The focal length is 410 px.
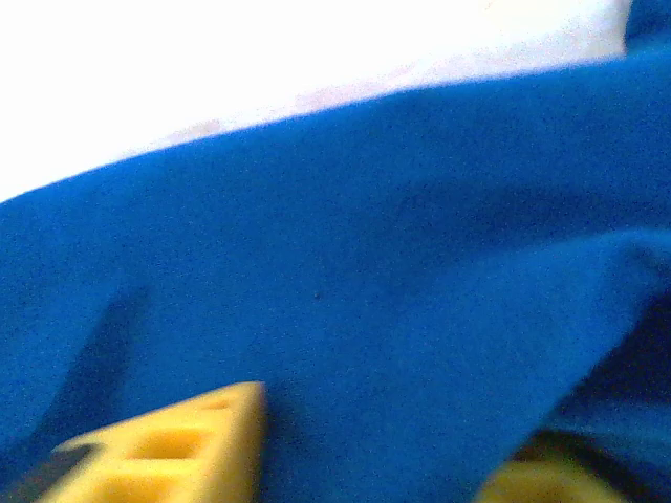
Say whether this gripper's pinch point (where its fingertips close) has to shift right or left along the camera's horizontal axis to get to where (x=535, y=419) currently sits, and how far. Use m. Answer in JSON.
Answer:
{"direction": "right", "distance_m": 0.029}

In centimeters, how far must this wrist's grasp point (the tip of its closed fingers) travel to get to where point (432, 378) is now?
3.0

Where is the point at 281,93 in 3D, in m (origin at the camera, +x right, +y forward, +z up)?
(-0.019, 0.164, 0.064)

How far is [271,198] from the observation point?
0.102m

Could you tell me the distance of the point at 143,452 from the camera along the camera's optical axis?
0.222ft

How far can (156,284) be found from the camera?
0.108 metres

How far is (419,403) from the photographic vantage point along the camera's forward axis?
8.1 centimetres

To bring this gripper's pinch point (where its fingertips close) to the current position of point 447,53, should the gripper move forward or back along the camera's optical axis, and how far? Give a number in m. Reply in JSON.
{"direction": "forward", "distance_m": 0.069}

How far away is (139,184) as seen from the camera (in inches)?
4.36

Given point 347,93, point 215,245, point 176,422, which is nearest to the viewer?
point 176,422

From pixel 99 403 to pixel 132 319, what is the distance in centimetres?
2.3

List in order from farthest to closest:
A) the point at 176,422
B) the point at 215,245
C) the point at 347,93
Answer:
1. the point at 347,93
2. the point at 215,245
3. the point at 176,422

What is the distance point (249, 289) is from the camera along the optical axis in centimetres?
10.3

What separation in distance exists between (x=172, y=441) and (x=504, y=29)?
0.182m

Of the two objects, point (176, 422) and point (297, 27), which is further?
point (297, 27)

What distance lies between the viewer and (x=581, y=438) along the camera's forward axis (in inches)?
2.58

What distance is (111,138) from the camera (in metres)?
0.165

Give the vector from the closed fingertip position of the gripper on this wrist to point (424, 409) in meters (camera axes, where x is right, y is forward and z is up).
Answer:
(0.018, -0.014, 0.004)

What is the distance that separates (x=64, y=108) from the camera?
0.556 feet

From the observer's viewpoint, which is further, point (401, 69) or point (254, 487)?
point (401, 69)

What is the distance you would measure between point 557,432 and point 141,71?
0.188 meters

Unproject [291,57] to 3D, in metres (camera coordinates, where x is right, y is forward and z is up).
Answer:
(-0.015, 0.167, 0.081)

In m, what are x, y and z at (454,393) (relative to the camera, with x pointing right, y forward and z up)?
(0.021, 0.069, -0.023)

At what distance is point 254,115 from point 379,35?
6.1 centimetres

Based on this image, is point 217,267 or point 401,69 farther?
point 401,69
